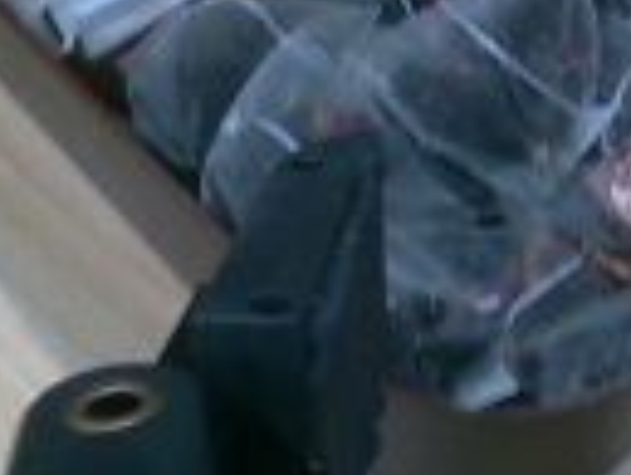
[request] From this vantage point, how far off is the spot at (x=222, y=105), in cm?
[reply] Its depth is about 22.3 centimetres.
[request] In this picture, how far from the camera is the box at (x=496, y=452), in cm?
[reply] That's 19.0 centimetres.
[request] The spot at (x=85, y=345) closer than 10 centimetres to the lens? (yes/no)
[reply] No.
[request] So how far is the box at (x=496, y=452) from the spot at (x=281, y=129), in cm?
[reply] Around 7.5 centimetres, point to point.
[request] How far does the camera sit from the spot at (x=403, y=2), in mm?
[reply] That's 237 millimetres.
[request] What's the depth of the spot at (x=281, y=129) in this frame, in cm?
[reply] Estimated at 21.4 centimetres.
